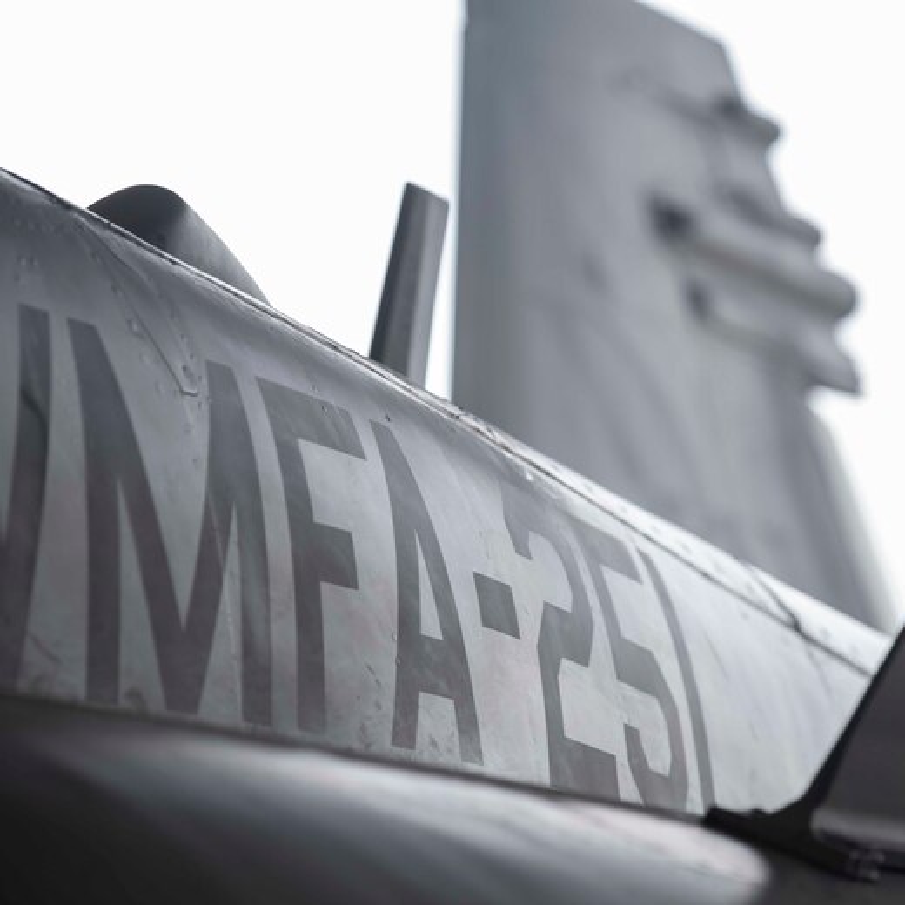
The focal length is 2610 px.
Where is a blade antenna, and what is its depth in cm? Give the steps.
Pixel: (411, 284)
Endpoints: (399, 373), (423, 188)
Span in the image = sqrt((423 - 399)^2 + (373 - 188)^2) = 187 px
True span: about 30.7 cm
Depth = focal length * true span / span in the image = 2610 * 30.7 / 187 = 428.5 cm
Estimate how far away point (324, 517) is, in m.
2.92
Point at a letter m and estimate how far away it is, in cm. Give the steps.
Pixel: (150, 550)
Endpoints: (94, 328), (244, 717)
Span in the image = sqrt((244 - 94)^2 + (717 - 328)^2) = 417 px
True span: about 43.2 cm
Depth = focal length * true span / span in the image = 2610 * 43.2 / 417 = 270.4 cm
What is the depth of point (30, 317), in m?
2.71
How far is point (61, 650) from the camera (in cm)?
253.8
